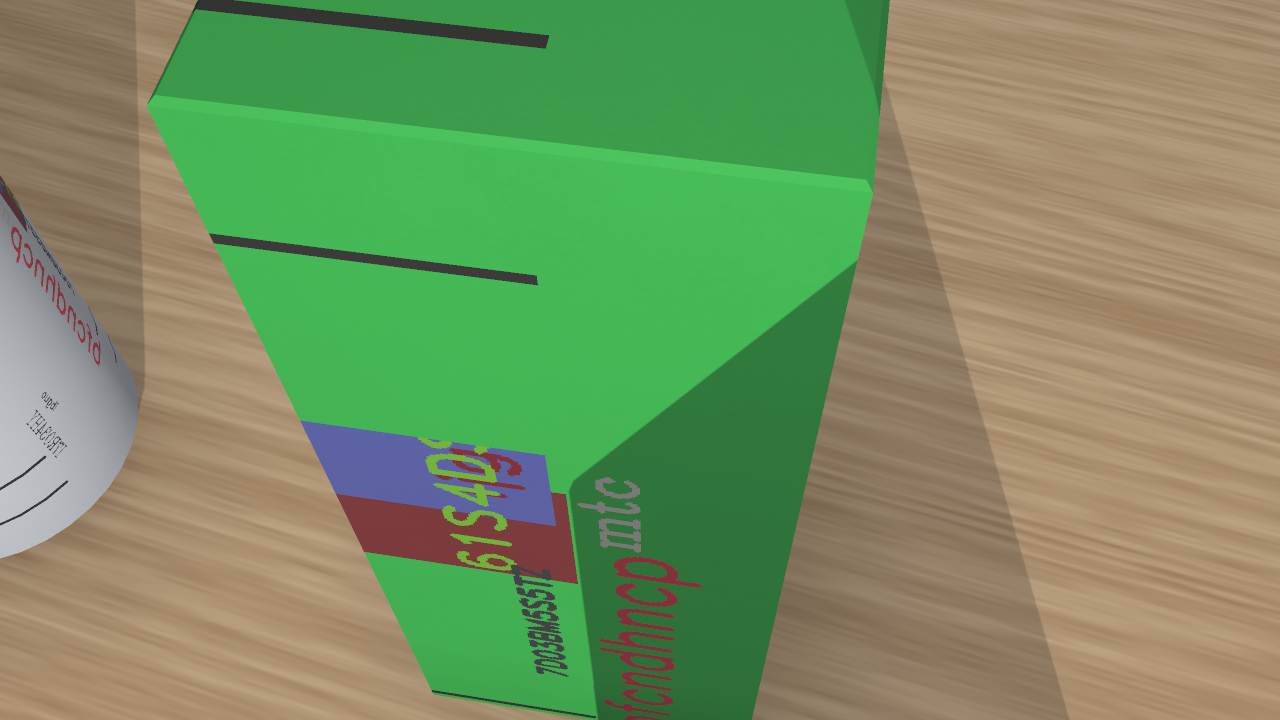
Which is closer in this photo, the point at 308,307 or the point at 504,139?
the point at 504,139

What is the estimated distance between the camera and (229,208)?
0.454 ft

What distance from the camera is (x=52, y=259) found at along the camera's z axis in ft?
0.930

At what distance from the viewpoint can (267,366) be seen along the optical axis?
336mm

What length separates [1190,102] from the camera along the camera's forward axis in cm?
38.1

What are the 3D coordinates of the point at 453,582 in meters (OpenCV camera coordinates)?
(-0.033, 0.039, 0.225)

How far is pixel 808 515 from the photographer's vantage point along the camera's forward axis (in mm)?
313

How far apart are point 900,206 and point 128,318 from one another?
0.214m

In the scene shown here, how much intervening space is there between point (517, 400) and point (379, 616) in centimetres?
15.3

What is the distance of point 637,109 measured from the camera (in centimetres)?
12.4

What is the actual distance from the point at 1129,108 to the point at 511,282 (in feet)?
0.967

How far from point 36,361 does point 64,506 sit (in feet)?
0.150

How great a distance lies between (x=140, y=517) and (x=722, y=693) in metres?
0.153

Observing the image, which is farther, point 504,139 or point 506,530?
point 506,530

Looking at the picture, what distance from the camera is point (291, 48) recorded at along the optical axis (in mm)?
128

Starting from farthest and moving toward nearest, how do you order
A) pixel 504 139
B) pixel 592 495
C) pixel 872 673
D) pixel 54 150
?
pixel 54 150, pixel 872 673, pixel 592 495, pixel 504 139

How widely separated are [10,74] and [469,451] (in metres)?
0.289

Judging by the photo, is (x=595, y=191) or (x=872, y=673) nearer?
(x=595, y=191)

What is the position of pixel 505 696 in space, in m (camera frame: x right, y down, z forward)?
(-0.030, 0.074, 0.281)

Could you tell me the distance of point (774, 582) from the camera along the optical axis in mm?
202

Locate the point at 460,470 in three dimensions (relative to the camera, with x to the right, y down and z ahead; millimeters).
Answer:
(-26, 16, 185)

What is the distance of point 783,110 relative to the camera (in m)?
0.123

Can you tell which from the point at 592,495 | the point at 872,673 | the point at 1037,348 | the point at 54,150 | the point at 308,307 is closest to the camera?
the point at 308,307
